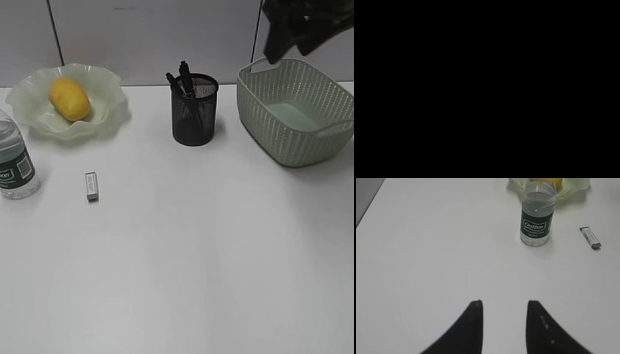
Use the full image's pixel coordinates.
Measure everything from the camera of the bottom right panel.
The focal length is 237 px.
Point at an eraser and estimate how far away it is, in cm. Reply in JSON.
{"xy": [590, 238], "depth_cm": 47.5}
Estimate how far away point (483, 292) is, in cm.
40.4
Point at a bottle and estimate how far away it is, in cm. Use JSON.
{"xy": [537, 205], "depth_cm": 40.1}
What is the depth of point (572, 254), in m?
0.460
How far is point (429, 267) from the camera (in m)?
0.440
